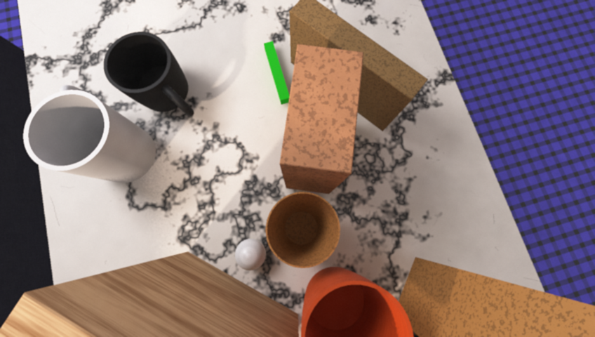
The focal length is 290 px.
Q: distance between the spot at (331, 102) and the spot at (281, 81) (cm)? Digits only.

17

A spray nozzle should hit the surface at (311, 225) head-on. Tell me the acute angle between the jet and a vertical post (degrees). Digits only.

0

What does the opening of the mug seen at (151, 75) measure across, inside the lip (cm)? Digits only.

7

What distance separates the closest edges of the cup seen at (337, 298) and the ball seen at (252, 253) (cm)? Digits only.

6

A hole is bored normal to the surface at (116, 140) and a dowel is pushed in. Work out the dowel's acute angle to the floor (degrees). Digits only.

1

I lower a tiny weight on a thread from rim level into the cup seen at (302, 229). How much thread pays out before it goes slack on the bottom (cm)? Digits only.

9

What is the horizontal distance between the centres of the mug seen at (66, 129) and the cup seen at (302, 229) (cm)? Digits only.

25

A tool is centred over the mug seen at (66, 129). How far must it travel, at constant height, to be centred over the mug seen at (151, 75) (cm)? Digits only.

10

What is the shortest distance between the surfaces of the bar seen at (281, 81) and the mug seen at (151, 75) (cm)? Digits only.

11

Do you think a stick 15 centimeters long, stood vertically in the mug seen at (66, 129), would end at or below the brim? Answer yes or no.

no

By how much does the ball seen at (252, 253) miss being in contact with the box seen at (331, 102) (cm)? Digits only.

7

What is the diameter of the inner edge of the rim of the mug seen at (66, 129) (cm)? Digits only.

7

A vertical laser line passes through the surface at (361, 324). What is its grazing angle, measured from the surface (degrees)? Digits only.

4

